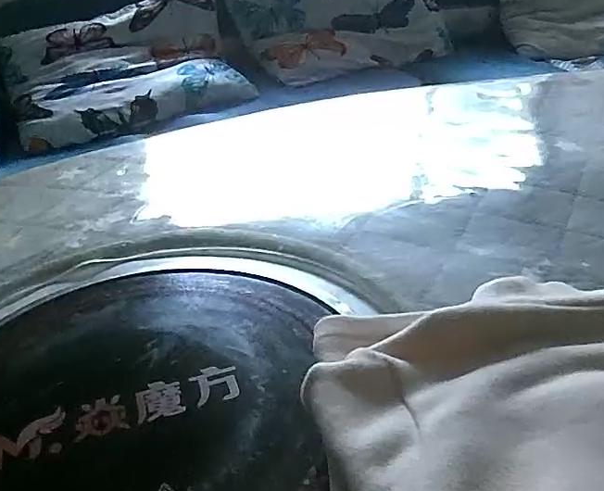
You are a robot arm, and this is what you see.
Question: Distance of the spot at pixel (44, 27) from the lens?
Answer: Around 1823 mm

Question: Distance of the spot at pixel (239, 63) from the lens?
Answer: Around 1946 mm

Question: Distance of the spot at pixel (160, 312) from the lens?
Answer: Around 347 mm

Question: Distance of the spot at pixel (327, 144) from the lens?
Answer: Around 518 mm

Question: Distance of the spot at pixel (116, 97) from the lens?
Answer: Around 1656 mm

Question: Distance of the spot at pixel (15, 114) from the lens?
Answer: Around 1684 mm

